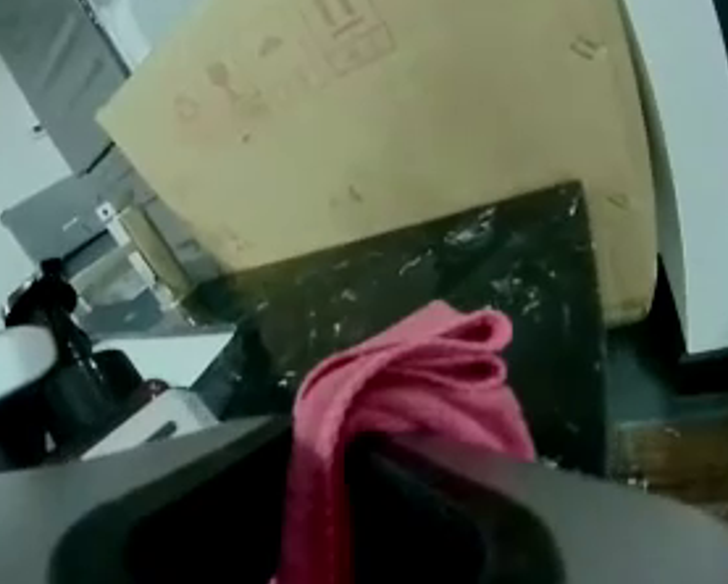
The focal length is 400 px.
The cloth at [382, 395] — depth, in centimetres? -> 10.6 centimetres
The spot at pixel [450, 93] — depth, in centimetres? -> 25.6 centimetres
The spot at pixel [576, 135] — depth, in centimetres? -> 25.6 centimetres
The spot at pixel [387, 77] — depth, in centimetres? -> 25.7 centimetres
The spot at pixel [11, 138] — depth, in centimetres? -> 173.5 centimetres
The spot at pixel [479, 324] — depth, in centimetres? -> 11.8 centimetres
